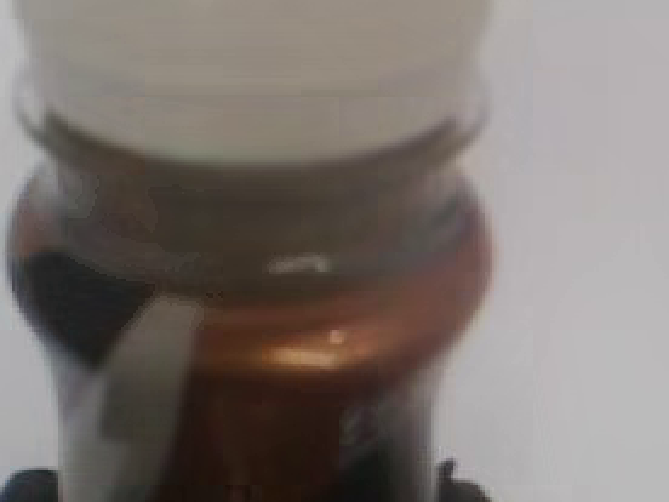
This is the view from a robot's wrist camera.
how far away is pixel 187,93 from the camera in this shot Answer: 27.2 centimeters
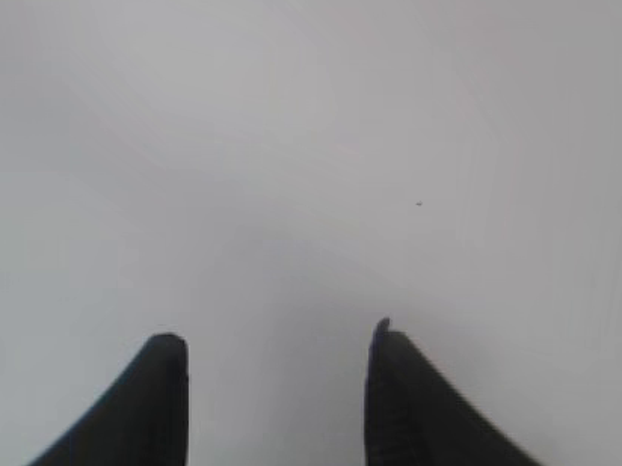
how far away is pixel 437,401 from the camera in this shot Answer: 9.7 centimeters
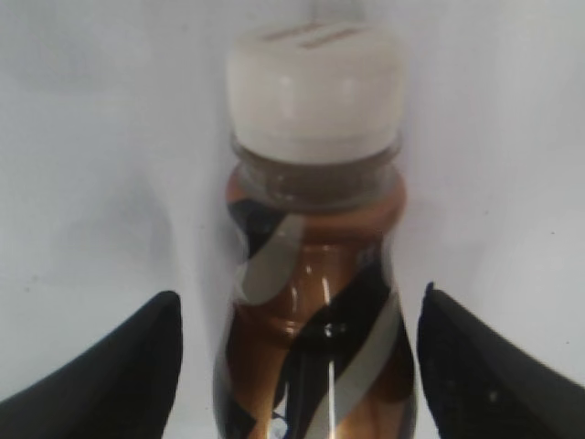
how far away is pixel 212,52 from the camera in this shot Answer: 10.0 centimeters
